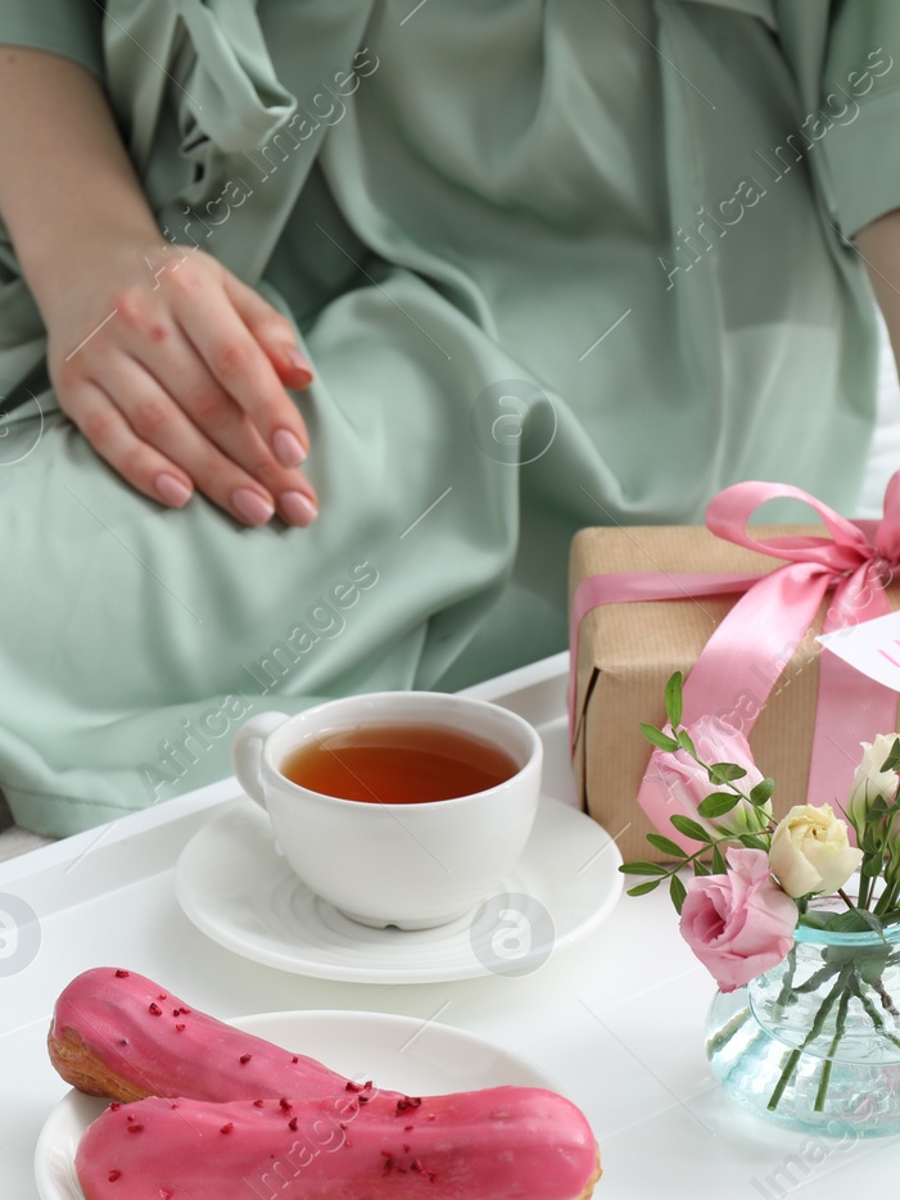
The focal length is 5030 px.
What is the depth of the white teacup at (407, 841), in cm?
152.9
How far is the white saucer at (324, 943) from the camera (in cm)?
155.5
